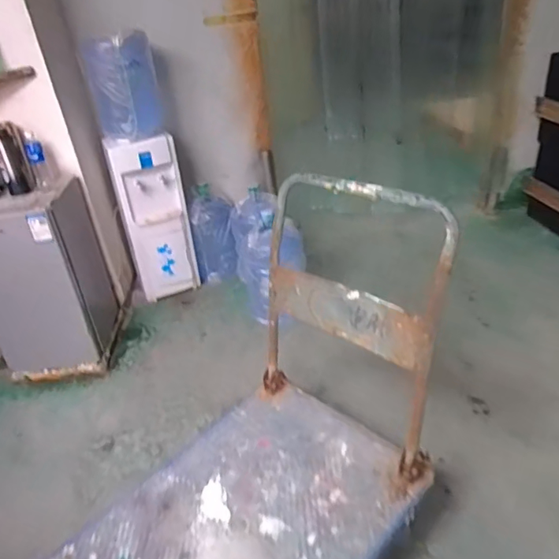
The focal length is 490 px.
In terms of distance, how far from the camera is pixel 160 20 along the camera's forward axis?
75.14 inches

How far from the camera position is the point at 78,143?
1866 mm

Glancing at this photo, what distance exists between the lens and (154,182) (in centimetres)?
192.1

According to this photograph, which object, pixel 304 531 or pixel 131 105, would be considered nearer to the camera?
pixel 304 531

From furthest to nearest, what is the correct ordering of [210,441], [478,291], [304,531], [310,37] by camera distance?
[310,37] > [478,291] > [210,441] > [304,531]

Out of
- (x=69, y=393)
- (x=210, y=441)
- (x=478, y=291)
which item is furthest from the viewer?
(x=478, y=291)

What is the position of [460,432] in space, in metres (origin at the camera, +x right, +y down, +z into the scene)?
(0.548, 0.469, 1.544)

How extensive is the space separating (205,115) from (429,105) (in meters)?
1.023

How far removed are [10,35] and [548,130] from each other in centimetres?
215.6

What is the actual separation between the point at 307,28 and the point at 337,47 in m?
0.158

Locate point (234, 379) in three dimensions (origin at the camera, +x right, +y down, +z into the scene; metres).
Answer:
(-0.174, 0.368, 1.808)

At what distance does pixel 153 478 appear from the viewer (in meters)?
1.255

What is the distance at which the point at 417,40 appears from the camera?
2144 millimetres

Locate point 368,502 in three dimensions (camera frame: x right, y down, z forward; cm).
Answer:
(20.3, 52.2, 116.7)

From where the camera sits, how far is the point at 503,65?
2.213 m

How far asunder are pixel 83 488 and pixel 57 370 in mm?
491

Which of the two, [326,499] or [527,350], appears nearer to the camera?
[326,499]

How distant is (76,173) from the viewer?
1784 mm

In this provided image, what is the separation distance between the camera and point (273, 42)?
2.069 meters

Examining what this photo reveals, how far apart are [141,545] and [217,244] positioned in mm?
1306

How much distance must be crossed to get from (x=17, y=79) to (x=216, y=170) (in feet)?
2.878

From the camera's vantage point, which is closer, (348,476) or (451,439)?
(348,476)

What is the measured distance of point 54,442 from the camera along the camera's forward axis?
5.085 ft
